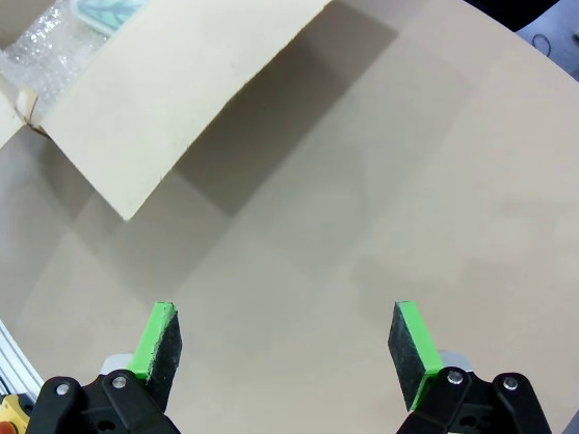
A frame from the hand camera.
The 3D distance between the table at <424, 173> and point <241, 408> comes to 249 mm.
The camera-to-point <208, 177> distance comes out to 325 mm.
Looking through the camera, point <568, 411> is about 240 mm away.
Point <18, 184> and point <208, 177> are 250 mm apart.
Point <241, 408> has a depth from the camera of 285 mm.
